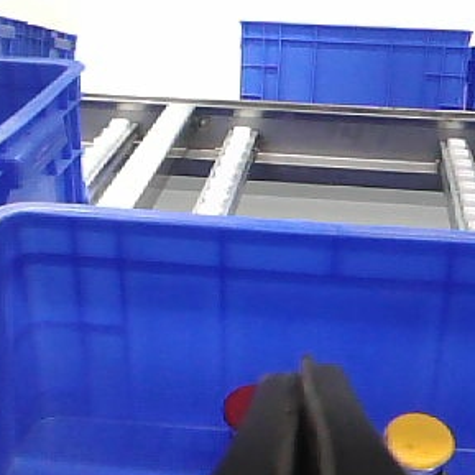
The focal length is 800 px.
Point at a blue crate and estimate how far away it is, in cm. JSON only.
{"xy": [332, 64], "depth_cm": 138.1}
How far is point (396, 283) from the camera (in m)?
0.478
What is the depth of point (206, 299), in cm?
49.7
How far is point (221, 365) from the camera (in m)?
0.516
